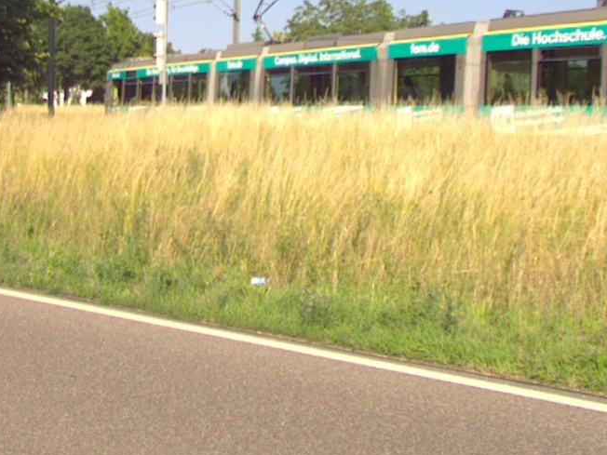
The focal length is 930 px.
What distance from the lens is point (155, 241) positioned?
893 centimetres

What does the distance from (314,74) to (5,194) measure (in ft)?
64.2

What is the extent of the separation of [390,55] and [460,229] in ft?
59.1

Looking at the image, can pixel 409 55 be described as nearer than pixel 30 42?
Yes

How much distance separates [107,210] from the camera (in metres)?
9.61

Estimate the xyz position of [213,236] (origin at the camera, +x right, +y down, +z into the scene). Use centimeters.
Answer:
(-84, 10, 882)

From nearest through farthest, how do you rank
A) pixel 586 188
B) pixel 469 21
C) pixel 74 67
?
1. pixel 586 188
2. pixel 469 21
3. pixel 74 67

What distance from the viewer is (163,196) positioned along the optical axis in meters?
11.3

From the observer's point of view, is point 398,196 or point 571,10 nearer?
point 398,196

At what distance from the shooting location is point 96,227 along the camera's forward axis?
9618 mm

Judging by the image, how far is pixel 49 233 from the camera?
9711 mm

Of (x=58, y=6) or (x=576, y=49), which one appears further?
(x=58, y=6)

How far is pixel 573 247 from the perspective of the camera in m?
7.77

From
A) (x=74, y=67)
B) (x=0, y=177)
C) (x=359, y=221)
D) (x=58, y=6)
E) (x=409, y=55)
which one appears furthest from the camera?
(x=74, y=67)

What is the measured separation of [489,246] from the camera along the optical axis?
27.2 ft

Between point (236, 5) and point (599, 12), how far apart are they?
22640 millimetres

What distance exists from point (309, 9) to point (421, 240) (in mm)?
74405

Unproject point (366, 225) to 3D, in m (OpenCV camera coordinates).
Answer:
(0.50, -0.03, 8.33)

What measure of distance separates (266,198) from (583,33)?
13.0 m

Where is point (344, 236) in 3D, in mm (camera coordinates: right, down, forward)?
(331, 69, 8562)

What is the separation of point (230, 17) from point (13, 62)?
48.0 ft

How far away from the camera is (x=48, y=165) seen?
12.3 meters

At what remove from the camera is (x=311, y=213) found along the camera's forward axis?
387 inches
